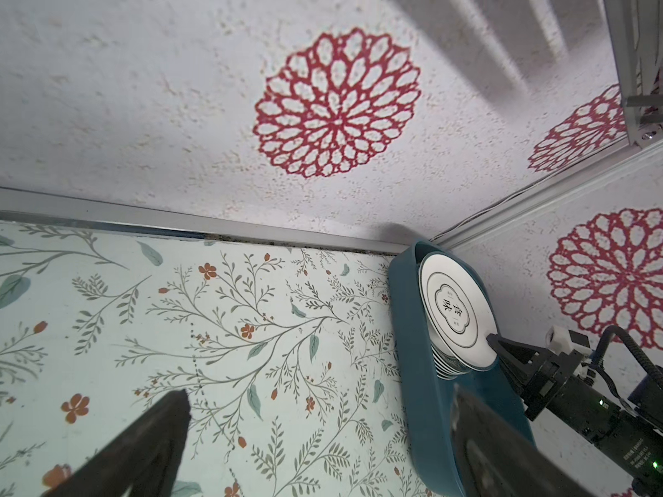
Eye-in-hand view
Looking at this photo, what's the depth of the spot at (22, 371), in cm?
~18.8 cm
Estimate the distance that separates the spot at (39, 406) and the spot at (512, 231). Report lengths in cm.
~72.2 cm
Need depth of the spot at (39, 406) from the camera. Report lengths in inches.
~7.4 in
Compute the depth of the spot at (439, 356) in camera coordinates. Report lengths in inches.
~16.8 in
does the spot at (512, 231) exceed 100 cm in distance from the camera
no
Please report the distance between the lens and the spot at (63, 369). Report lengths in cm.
~20.2 cm
